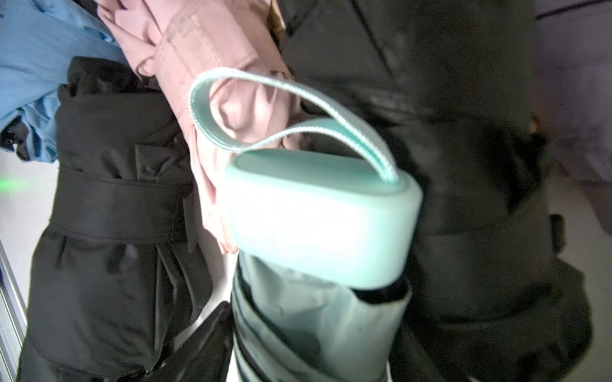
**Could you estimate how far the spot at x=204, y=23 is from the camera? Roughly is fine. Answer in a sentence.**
The camera is 9 centimeters from the spot at x=204, y=23.

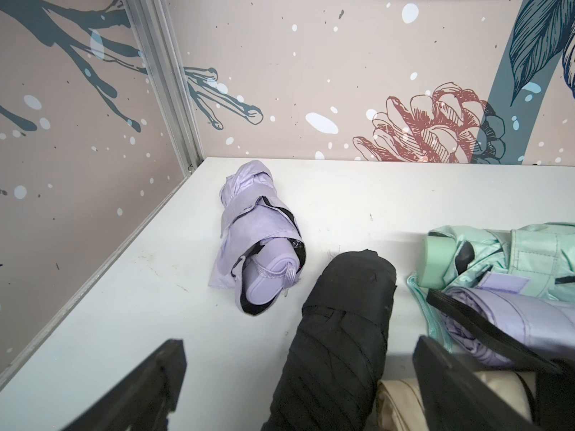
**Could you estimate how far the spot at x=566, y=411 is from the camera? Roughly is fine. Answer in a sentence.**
The camera is 11 centimeters from the spot at x=566, y=411.

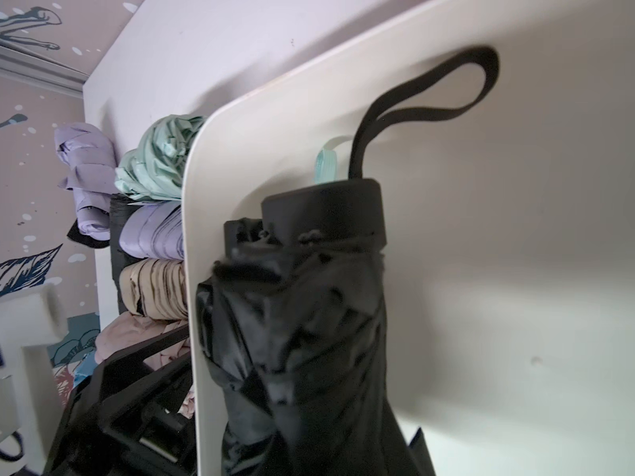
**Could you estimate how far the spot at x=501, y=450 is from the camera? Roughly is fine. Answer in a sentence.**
The camera is 13 centimeters from the spot at x=501, y=450.

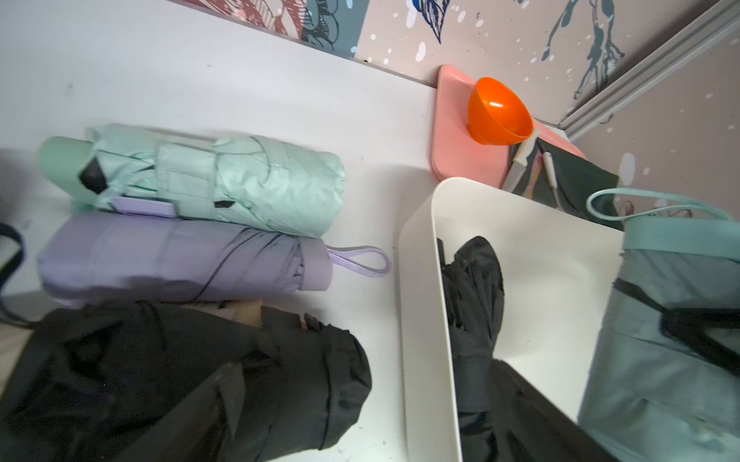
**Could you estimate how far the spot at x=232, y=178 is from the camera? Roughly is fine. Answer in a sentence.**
The camera is 17 centimeters from the spot at x=232, y=178.

